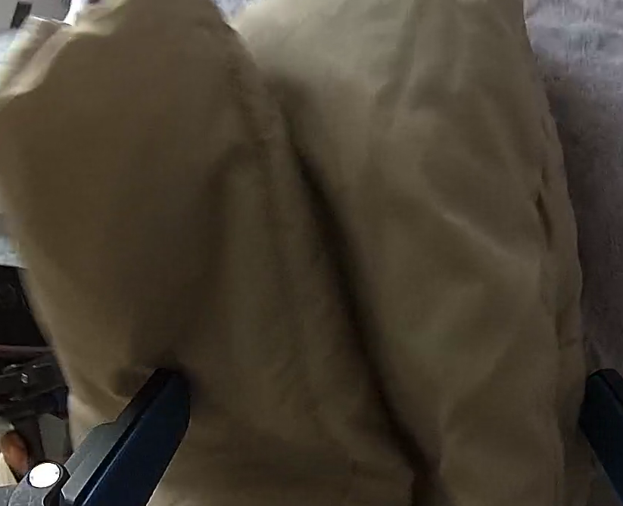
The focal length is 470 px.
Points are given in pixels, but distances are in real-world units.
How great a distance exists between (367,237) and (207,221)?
37mm

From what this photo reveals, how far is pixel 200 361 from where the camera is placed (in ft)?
0.358

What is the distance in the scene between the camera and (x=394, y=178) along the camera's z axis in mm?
84

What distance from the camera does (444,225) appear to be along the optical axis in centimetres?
8.1

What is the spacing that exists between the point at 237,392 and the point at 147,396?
0.071 feet

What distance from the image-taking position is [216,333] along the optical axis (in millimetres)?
106

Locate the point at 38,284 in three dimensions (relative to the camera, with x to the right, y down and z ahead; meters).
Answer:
(-0.068, 0.008, 0.100)

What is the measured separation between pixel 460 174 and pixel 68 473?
0.096m

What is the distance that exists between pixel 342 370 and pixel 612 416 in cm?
6.2

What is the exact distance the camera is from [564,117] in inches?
4.37

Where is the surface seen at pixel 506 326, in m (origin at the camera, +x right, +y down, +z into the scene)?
(0.035, 0.014, 0.078)

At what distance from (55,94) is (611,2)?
139 mm

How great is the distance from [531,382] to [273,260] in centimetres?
5.8

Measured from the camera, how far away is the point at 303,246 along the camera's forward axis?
100 mm

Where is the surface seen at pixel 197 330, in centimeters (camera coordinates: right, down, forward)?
(-2.8, 1.9, 10.9)

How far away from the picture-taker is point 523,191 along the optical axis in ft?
0.270

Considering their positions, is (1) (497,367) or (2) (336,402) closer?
(1) (497,367)

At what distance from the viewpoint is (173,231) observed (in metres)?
0.101

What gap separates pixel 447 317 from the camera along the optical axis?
82mm

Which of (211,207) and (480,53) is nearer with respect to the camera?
(480,53)
